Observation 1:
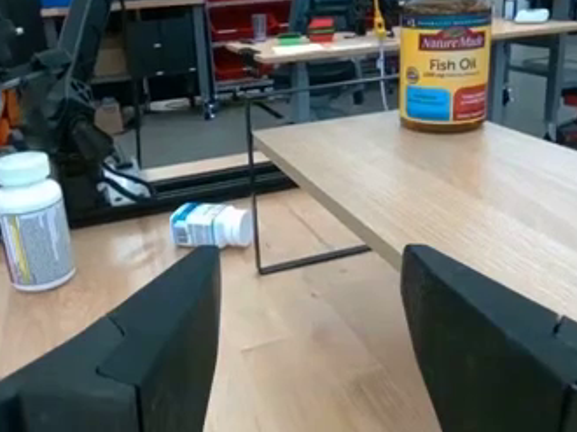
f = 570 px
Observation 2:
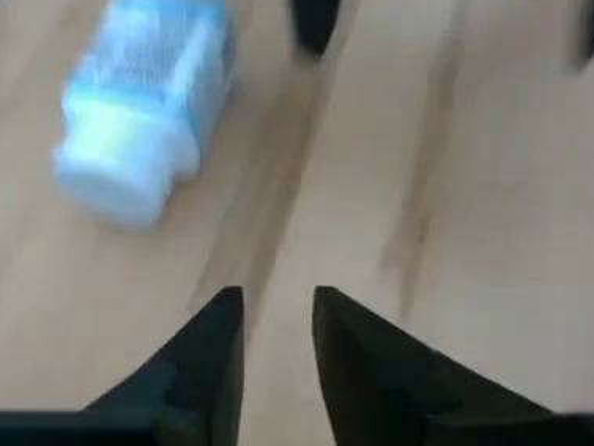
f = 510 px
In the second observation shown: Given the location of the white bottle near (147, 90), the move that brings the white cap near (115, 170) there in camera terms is 9 mm right, 28 mm up and 10 mm forward.
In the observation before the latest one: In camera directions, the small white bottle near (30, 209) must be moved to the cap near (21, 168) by 6 mm left, 38 mm up and 5 mm back.
